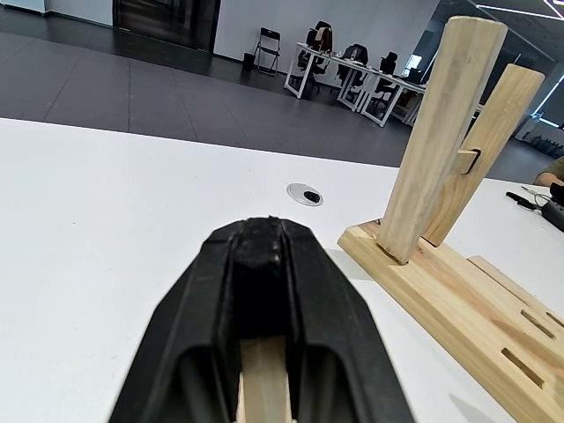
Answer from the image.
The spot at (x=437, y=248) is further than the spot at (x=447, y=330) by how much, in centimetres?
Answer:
10.7 cm
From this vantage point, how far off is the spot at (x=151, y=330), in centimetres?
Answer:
5.7 cm
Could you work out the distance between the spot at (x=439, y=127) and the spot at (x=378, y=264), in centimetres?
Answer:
14.9 cm
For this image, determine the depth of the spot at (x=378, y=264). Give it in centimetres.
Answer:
29.8 cm
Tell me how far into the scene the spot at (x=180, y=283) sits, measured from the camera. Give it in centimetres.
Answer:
6.6 cm
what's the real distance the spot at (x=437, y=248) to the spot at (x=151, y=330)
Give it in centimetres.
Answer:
38.2 cm
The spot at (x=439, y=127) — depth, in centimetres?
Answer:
22.7 cm
